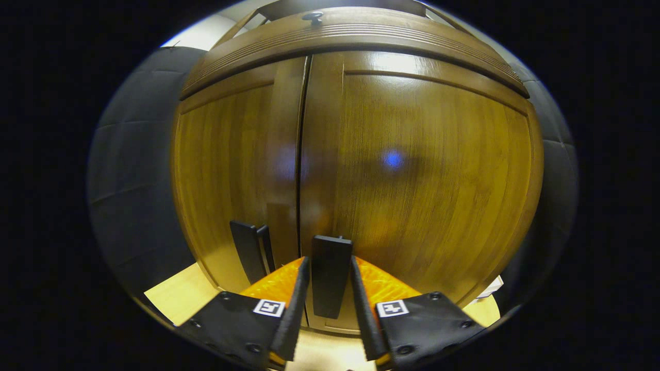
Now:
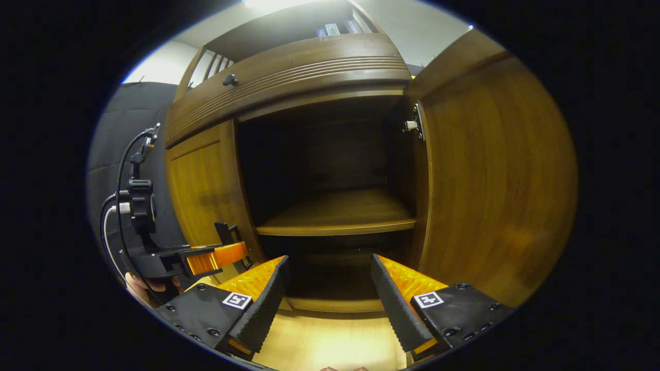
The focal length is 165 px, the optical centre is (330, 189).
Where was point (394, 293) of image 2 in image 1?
on the gripper
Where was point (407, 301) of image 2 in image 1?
on the gripper
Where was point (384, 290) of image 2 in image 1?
on the gripper
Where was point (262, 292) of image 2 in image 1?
on the gripper
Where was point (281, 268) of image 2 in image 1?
on the gripper
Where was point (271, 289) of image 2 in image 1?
on the gripper
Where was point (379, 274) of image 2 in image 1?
on the gripper
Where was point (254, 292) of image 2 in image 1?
on the gripper
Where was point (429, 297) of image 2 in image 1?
on the gripper
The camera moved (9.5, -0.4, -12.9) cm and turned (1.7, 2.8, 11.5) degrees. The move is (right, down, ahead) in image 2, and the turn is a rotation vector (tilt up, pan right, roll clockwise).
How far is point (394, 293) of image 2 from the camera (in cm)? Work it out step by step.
In image 1: it moves with the camera, so can't triangulate
Depth by eye: about 8.0 cm
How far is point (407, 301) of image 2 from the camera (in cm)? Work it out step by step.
In image 1: it moves with the camera, so can't triangulate
Depth by eye: about 6.7 cm
